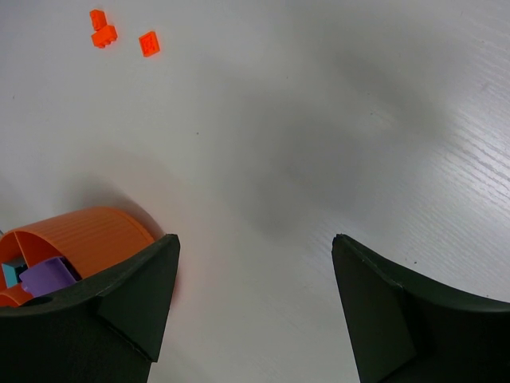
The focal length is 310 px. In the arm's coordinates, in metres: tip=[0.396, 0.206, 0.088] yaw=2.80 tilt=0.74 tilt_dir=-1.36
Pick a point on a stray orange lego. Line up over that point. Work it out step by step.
Stray orange lego: at (149, 44)
Where the gripper would land: (314, 193)
Gap right in the image ≈ -0.147 m
Gap up in the image ≈ 0.119 m
Image right, in the arm's axes = (cos(yaw), sin(yaw)) = (cos(2.80), sin(2.80)) = (-0.942, 0.335)
Image up, in the arm's axes = (-sin(yaw), cos(yaw)) = (-0.335, -0.942)
Move = gap right × image right + gap up × image up = -0.147 × (-0.942, 0.335) + 0.119 × (-0.335, -0.942) = (0.099, -0.161) m
Goal = tip + move = (0.396, 0.206) + (0.099, -0.161) = (0.495, 0.045) m
Distance to move = √(0.099² + (-0.161)²) = 0.189 m
Lined up already (within 0.02 m)? 0.189 ≥ 0.02, so no
